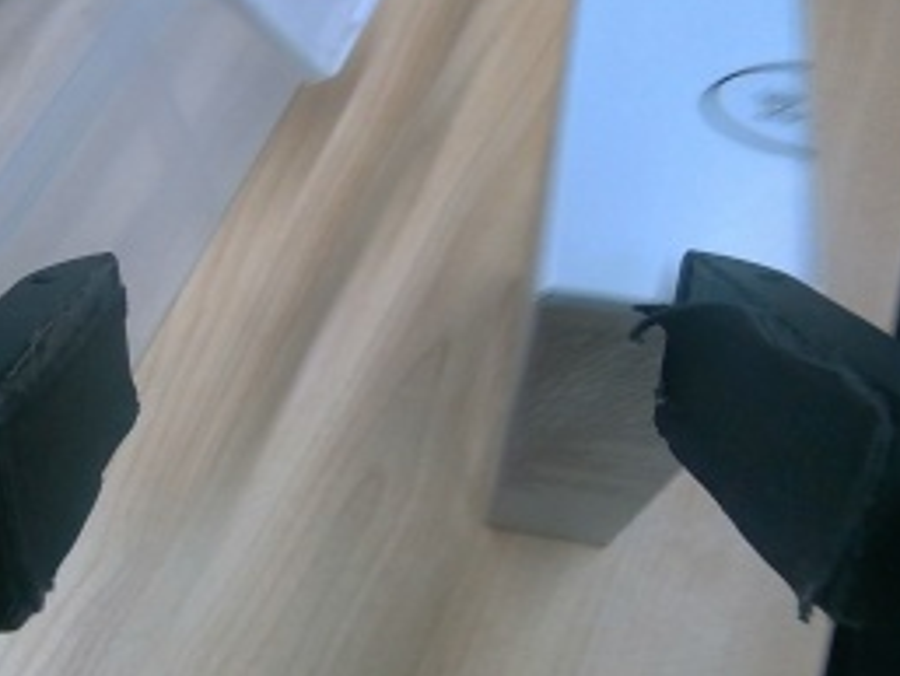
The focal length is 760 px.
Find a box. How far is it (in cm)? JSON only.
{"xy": [674, 197], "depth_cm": 13.0}
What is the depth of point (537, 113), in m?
0.29
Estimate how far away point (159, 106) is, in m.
0.31
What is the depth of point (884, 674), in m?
0.20
